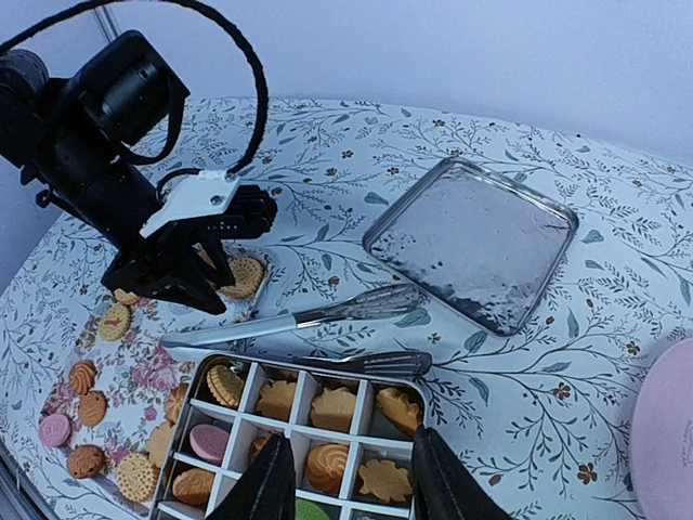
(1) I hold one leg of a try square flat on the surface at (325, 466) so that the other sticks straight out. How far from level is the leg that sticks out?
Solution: 65 degrees
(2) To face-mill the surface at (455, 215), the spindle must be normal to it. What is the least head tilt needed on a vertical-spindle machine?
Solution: 1 degree
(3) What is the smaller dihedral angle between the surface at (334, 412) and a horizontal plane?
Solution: 15 degrees
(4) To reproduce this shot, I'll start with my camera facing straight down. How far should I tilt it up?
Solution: 38 degrees
